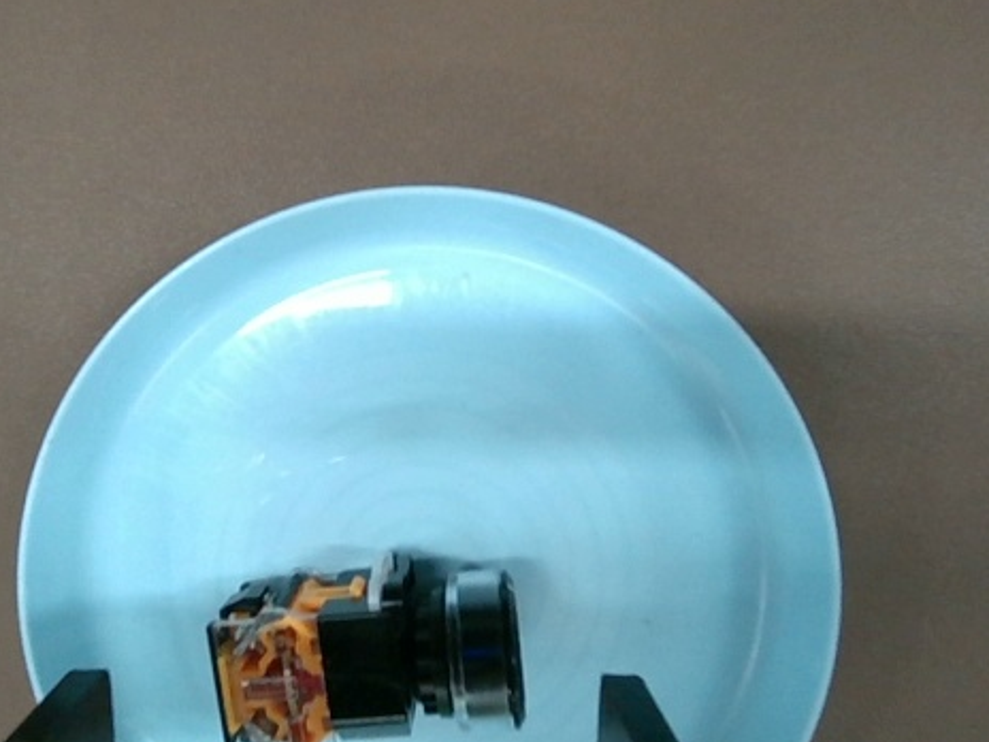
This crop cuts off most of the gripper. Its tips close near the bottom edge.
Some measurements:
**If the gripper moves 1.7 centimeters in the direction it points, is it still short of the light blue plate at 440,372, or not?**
yes

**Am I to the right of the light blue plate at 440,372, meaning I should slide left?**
no

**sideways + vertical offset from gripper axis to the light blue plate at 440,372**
right 1.8 centimeters, up 6.8 centimeters

